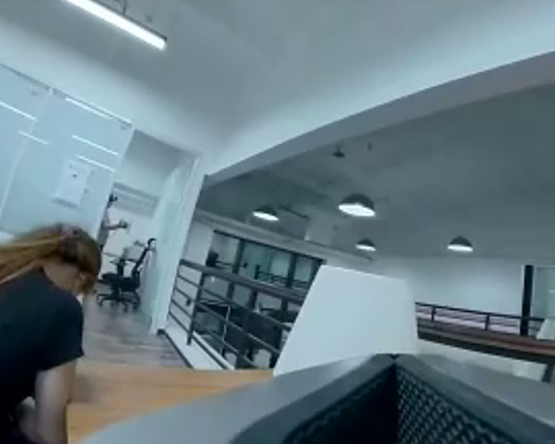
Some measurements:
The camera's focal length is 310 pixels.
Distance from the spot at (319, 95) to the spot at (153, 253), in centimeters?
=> 347.6 cm
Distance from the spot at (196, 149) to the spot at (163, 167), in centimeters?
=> 65.8 cm
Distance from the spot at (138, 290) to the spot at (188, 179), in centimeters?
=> 197.2 cm
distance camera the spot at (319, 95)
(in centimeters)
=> 243.5 cm
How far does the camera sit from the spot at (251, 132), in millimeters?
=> 3503 mm
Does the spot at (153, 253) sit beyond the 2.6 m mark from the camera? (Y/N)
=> Y
